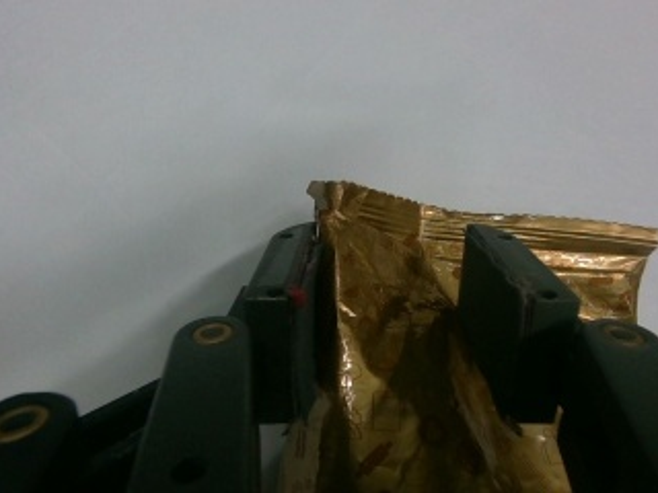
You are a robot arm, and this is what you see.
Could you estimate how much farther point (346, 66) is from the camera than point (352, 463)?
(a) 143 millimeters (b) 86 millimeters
(b)
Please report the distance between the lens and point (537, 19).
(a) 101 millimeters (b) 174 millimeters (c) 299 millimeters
(b)
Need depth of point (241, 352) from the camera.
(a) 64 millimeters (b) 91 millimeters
(a)
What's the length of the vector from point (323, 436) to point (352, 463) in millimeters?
6 millimeters
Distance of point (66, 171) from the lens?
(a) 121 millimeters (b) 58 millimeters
(a)
